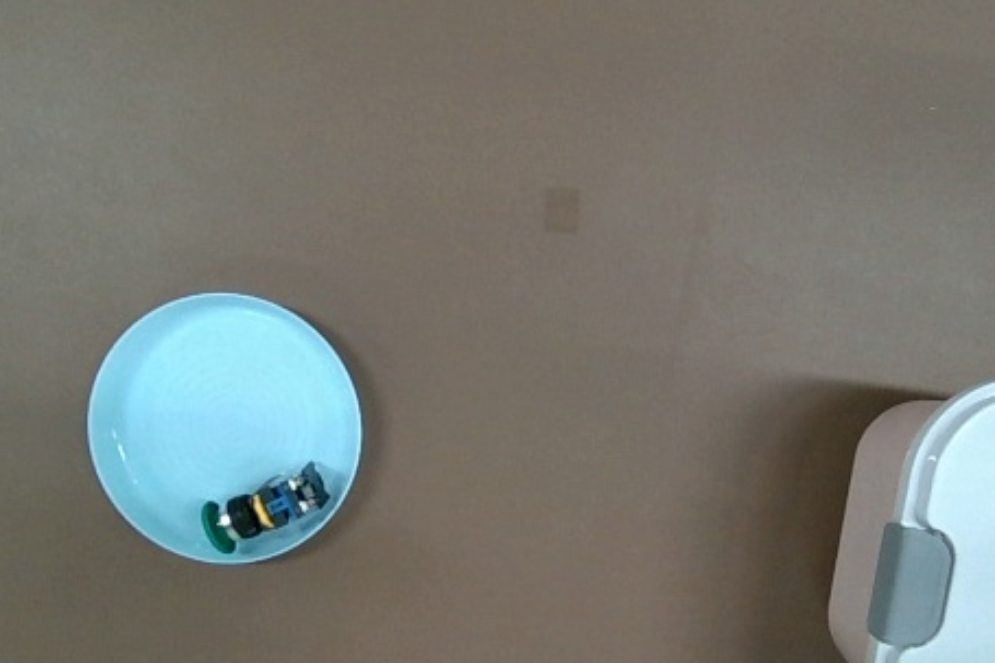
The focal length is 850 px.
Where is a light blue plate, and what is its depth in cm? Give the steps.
Location: (221, 392)
Edges: (127, 331), (322, 526)
Apparent size = √((322 - 127)² + (526 - 331)²) = 276 px
Actual size ≈ 18.5 cm
Depth = focal length · actual size / apparent size = 850 · 18.5 / 276 = 57.0 cm
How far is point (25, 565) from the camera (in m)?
0.59
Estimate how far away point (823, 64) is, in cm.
57.3
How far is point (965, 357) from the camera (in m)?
0.59
